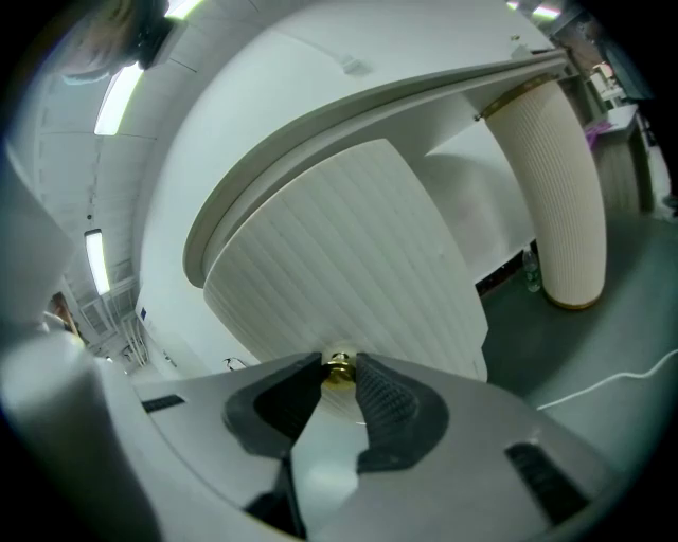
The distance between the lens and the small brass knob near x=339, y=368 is 10 cm.
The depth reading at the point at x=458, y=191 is 55 cm.
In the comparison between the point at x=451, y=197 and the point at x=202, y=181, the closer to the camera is the point at x=451, y=197.
